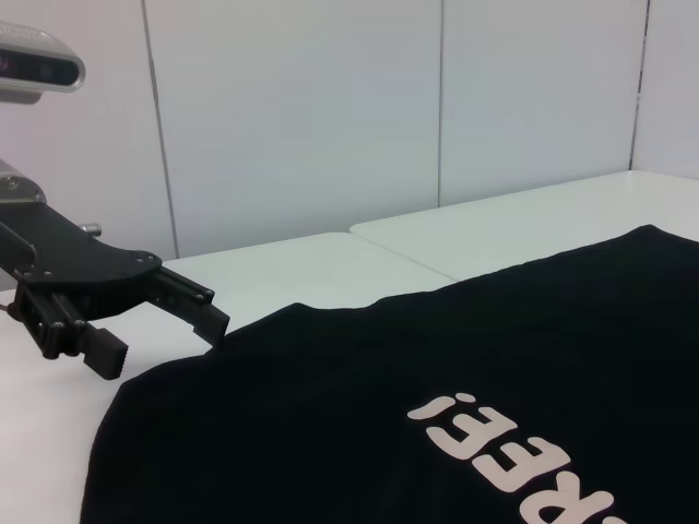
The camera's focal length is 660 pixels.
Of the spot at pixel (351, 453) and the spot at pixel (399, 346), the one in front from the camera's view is the spot at pixel (351, 453).
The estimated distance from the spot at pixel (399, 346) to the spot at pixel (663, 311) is 0.245m.
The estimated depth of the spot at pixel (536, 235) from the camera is 0.825m.
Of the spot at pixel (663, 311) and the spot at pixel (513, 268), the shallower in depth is the spot at pixel (663, 311).
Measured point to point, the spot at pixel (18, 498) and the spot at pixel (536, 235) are 0.633m apart.
